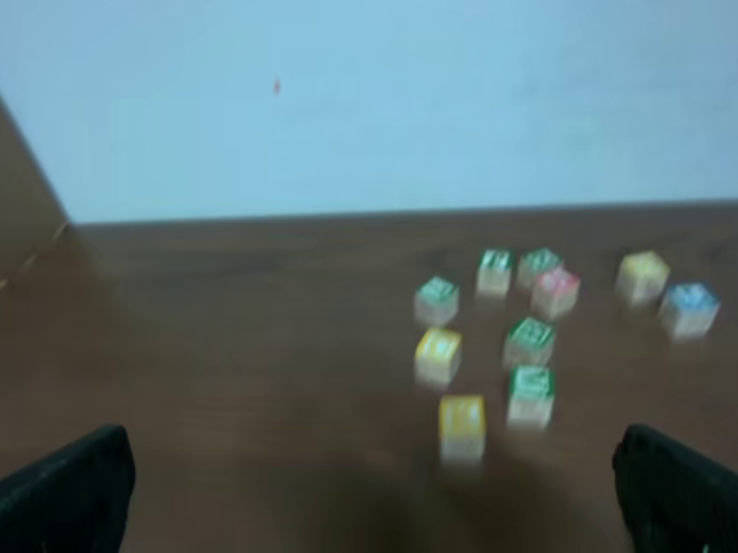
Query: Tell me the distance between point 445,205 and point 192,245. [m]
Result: 0.322 m
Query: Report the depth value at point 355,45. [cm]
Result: 52.1 cm
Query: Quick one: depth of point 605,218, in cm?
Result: 57.5 cm
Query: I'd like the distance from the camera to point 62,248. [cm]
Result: 66.1 cm
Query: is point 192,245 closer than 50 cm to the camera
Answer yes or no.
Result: no
